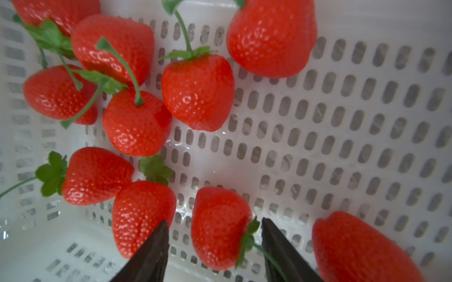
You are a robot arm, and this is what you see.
Right now, the white basket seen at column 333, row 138 is 85 millimeters from the gripper tips.
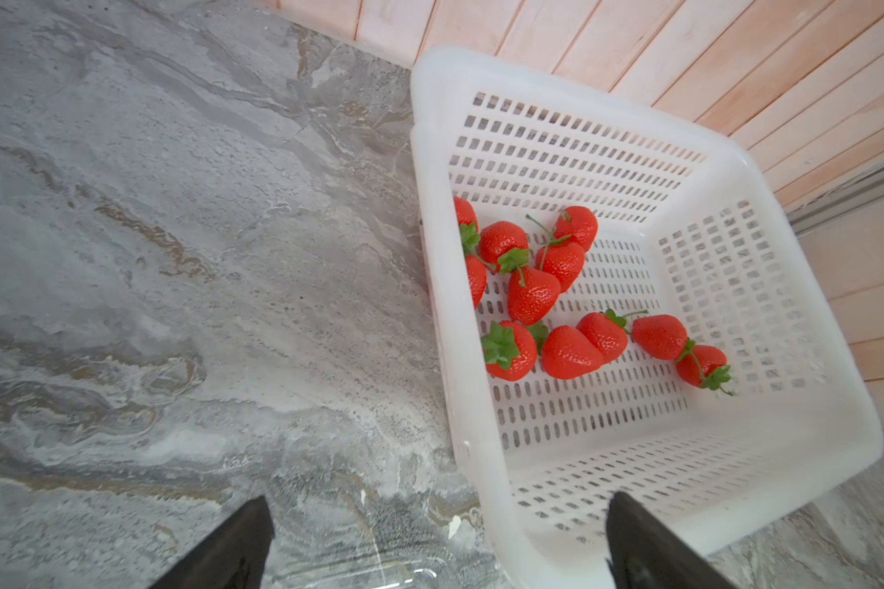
Right now, the white basket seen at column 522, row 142 is 228 millimeters from the gripper tips.
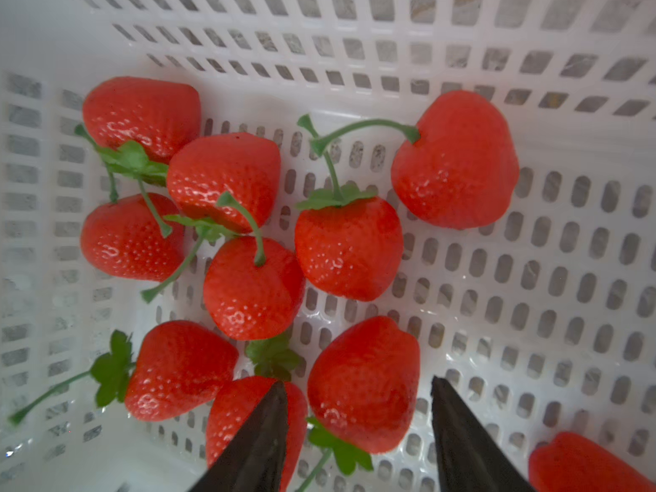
Right now, the white basket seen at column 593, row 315 is 90 millimeters from the gripper tips.
